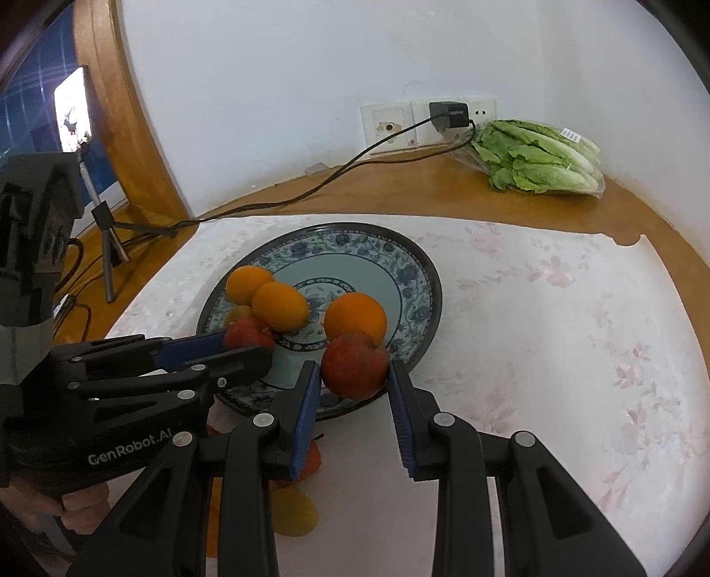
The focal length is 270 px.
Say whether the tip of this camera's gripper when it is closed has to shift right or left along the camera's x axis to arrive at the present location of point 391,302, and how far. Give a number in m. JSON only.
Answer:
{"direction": "right", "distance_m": 0.021}

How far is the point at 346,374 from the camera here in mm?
111

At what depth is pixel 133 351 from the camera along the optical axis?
11.7 cm

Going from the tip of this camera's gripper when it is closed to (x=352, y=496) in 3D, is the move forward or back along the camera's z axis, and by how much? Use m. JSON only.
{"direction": "back", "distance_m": 0.022}

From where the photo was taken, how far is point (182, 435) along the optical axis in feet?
0.205

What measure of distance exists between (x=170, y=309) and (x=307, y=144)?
32.3cm

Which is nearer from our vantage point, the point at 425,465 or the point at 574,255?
the point at 425,465

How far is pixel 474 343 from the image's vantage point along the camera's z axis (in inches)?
6.09

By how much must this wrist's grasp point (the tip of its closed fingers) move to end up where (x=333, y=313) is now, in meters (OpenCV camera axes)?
(-0.014, -0.028, 0.019)

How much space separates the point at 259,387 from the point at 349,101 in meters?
0.420

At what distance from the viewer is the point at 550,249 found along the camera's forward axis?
0.643 ft

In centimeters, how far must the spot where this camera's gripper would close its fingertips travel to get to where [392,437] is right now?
3.9

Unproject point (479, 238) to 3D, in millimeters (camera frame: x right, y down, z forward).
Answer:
(108, -52, 222)

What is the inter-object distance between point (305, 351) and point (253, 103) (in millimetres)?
383

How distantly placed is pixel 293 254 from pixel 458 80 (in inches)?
16.96

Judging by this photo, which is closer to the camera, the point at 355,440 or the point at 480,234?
the point at 355,440

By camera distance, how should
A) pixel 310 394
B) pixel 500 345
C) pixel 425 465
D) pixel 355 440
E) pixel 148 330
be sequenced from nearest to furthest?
pixel 425 465 < pixel 310 394 < pixel 355 440 < pixel 500 345 < pixel 148 330

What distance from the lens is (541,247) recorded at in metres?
0.200

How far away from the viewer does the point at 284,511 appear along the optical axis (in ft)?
0.293

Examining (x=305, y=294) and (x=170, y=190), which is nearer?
(x=305, y=294)

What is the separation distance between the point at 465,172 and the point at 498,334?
27.4 cm

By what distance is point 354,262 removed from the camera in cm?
21.8

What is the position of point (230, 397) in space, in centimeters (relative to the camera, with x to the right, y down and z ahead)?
(-7.4, 5.8, 13.9)

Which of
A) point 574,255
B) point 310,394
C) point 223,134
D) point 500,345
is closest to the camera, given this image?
point 310,394

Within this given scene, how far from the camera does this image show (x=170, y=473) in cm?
4.9

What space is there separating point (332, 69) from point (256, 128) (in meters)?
0.153

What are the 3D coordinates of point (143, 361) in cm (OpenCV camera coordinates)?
(-12.7, 3.8, 12.2)
